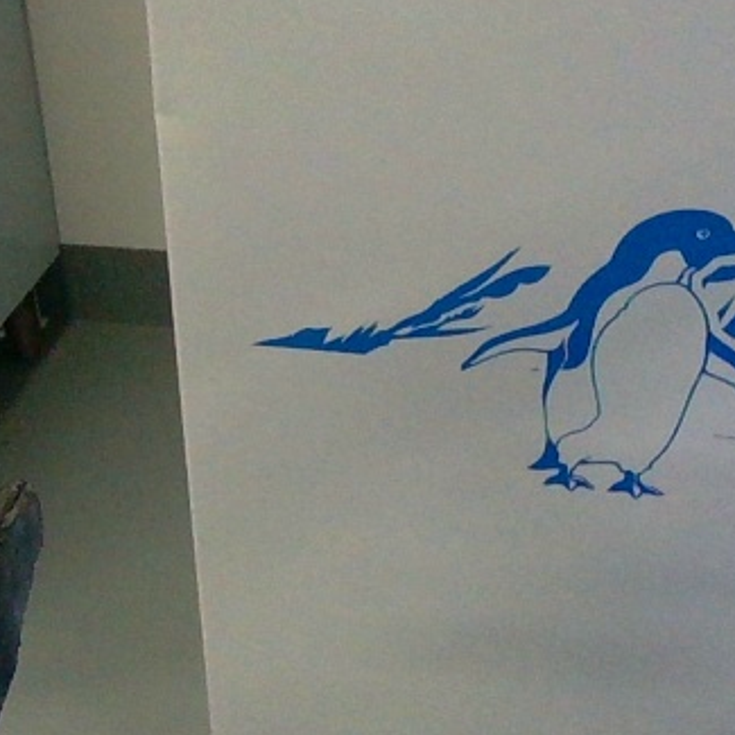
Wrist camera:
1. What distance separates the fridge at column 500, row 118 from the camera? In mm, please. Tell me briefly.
The depth is 316 mm.
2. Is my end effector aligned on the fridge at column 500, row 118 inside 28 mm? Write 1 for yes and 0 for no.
0
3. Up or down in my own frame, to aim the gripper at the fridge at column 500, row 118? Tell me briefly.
Go down.
